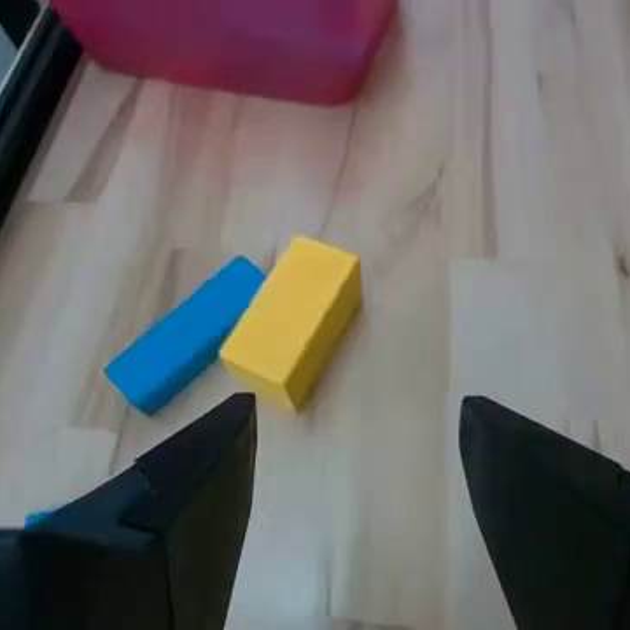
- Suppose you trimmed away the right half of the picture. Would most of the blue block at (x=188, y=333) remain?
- Yes
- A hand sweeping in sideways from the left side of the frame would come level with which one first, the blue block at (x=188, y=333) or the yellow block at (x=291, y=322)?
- The blue block
